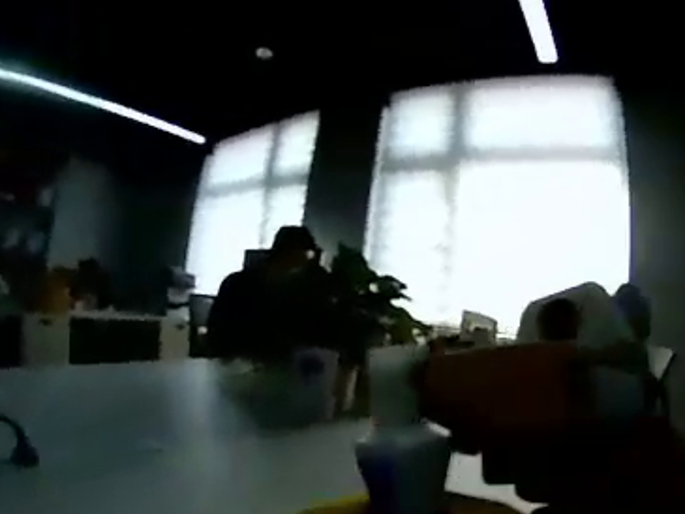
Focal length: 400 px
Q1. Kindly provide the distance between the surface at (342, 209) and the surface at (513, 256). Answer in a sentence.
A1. The distance from the surface at (342, 209) to the surface at (513, 256) is 1455mm.

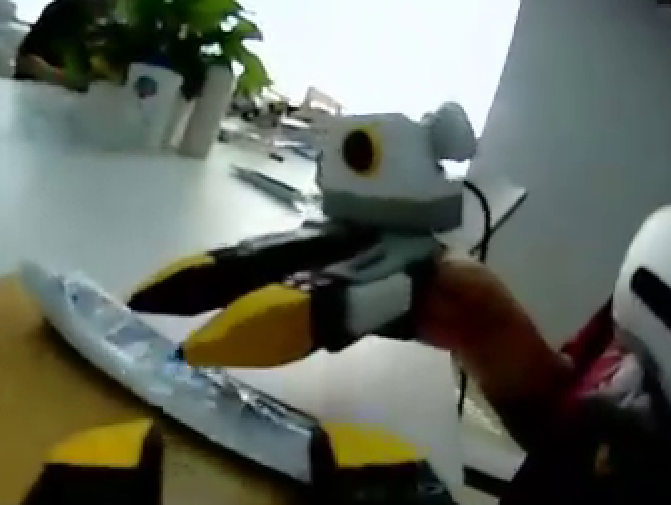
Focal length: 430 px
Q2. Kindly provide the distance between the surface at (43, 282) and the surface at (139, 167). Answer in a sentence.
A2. The distance from the surface at (43, 282) to the surface at (139, 167) is 431mm.

